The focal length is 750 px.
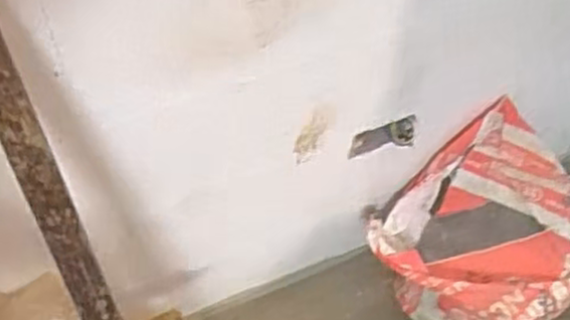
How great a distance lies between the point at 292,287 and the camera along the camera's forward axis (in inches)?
52.17

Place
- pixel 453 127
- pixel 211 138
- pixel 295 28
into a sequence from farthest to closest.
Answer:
pixel 453 127 → pixel 211 138 → pixel 295 28

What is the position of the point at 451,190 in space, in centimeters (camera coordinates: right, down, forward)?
(27.3, 5.0, 121.1)

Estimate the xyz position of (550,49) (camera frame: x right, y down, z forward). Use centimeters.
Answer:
(40.5, -16.9, 111.4)

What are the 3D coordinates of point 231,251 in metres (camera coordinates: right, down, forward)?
(-0.077, 0.134, 1.118)

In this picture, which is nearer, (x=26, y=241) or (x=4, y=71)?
(x=4, y=71)

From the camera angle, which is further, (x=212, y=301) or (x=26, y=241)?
(x=212, y=301)

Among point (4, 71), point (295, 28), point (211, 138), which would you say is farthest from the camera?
point (211, 138)

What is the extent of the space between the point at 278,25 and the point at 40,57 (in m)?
0.232

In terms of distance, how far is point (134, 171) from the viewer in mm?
902

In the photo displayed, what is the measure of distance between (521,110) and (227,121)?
52.5 centimetres

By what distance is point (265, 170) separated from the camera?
99.3 cm

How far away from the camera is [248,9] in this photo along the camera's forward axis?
0.745 m

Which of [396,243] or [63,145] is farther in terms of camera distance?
[396,243]

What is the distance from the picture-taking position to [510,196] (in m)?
1.195

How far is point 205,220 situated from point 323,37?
0.311 metres

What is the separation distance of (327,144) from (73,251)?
425 millimetres

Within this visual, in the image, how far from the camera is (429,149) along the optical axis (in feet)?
3.747

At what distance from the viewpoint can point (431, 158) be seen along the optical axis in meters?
1.167

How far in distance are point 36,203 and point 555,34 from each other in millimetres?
794

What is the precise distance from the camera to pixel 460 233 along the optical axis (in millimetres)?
1191

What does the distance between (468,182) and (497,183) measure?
46 mm

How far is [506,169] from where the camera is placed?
1.206m
